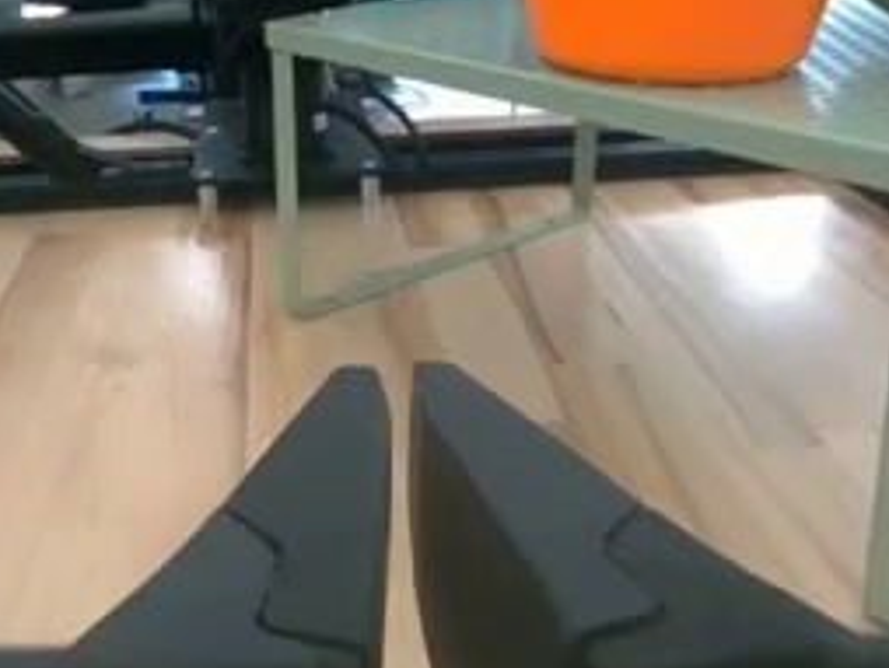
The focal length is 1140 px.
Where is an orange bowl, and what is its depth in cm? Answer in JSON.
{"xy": [677, 19], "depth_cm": 38.0}
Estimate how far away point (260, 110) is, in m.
0.749
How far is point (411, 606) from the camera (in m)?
0.368
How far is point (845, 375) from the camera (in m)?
0.491
